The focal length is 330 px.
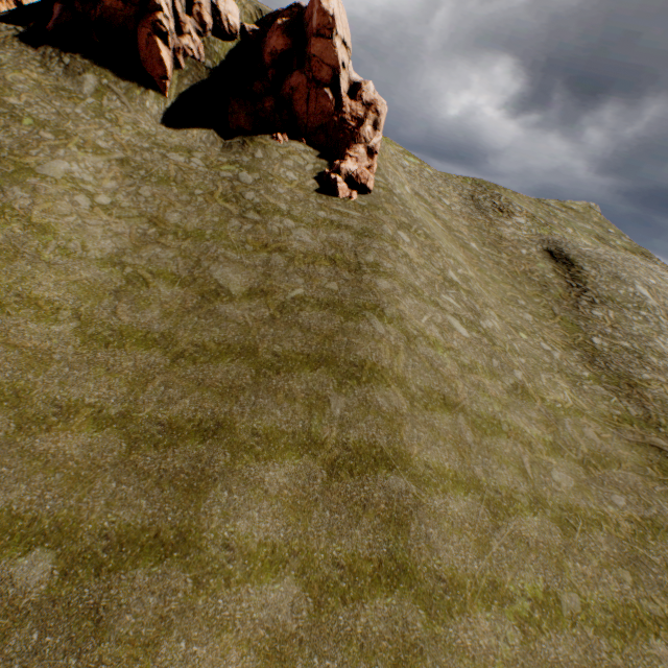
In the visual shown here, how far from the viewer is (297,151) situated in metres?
22.7

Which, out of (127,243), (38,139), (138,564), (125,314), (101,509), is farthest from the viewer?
(38,139)

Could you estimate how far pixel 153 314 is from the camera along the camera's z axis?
13.1 metres

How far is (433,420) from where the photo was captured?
1309 cm

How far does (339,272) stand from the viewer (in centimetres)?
1642

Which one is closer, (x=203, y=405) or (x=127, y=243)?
(x=203, y=405)

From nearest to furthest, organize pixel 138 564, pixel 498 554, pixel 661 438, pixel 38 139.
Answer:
pixel 138 564, pixel 498 554, pixel 38 139, pixel 661 438

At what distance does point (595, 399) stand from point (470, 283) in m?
9.91

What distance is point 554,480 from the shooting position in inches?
544

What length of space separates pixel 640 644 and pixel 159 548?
1440cm

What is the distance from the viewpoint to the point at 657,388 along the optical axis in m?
20.4

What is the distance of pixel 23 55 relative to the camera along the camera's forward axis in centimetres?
1850

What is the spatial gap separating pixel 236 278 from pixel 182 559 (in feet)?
34.8

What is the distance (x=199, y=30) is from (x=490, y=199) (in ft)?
112

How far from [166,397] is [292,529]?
5831 mm

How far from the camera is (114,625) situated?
7.30m

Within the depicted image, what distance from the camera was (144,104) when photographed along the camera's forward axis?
2016 centimetres

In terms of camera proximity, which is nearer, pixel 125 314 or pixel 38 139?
pixel 125 314

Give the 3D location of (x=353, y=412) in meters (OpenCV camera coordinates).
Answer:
(0.69, 2.81, 11.89)

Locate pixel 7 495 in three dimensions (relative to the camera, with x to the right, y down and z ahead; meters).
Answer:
(-8.30, 4.10, 8.50)

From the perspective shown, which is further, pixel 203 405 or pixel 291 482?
pixel 203 405

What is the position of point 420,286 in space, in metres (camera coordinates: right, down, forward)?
(4.71, -2.60, 18.27)

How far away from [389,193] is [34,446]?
2279cm
